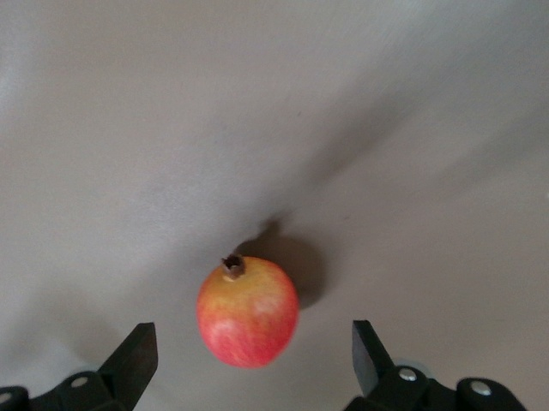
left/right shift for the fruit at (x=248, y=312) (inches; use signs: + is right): -0.3
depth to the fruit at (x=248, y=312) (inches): 8.5
